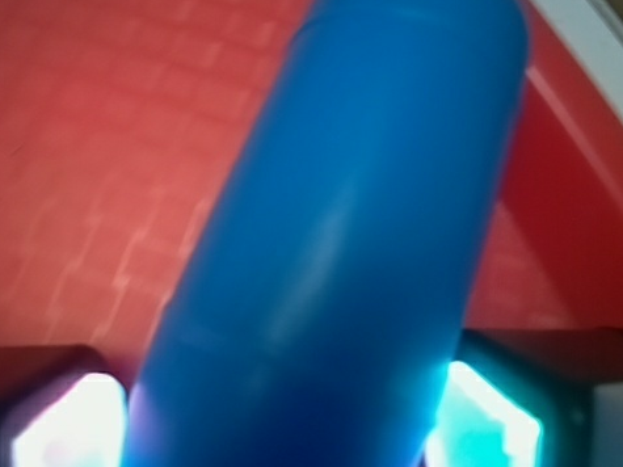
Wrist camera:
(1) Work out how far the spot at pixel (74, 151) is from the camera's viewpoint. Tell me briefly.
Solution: The range from the camera to the spot at pixel (74, 151) is 3.7 inches.
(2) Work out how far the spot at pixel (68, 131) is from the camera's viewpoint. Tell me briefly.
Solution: The range from the camera to the spot at pixel (68, 131) is 3.7 inches.
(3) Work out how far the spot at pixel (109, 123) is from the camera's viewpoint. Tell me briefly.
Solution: The range from the camera to the spot at pixel (109, 123) is 3.8 inches.
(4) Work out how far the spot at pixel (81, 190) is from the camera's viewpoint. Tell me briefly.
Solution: The range from the camera to the spot at pixel (81, 190) is 3.6 inches.
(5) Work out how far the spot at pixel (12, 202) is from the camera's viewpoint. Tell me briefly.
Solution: The range from the camera to the spot at pixel (12, 202) is 3.5 inches.
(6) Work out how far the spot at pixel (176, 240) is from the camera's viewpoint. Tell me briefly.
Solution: The range from the camera to the spot at pixel (176, 240) is 3.7 inches.
